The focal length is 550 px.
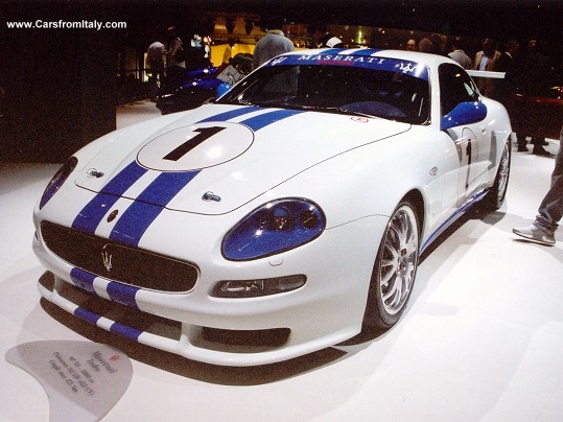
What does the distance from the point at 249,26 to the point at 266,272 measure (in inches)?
675

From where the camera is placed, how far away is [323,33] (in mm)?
6099

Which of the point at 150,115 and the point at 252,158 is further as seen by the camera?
the point at 150,115

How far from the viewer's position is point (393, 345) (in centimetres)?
239

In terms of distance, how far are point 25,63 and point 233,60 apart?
204cm

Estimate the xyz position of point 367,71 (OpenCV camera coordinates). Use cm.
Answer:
(49, -80, 313)

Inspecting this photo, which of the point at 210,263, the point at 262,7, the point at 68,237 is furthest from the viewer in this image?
the point at 262,7

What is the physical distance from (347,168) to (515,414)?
1.10m

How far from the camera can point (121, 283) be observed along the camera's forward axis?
196 centimetres

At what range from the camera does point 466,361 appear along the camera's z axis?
7.57 feet

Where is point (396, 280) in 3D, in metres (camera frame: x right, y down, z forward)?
(0.53, 0.32, 2.51)

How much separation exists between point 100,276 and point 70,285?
1.20ft

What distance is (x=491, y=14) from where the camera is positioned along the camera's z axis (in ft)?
59.9

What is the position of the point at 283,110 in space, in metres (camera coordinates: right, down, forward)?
(0.01, -0.54, 2.93)

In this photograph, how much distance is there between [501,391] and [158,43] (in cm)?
1058

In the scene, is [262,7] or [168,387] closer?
[168,387]

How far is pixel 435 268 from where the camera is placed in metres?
3.30

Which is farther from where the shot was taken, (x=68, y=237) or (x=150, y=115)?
(x=150, y=115)

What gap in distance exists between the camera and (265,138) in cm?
247

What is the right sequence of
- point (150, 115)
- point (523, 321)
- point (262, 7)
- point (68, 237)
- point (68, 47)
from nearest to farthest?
point (68, 237)
point (523, 321)
point (68, 47)
point (150, 115)
point (262, 7)

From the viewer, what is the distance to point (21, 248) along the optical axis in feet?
10.7

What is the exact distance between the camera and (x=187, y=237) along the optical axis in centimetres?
187

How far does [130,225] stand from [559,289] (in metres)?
2.48
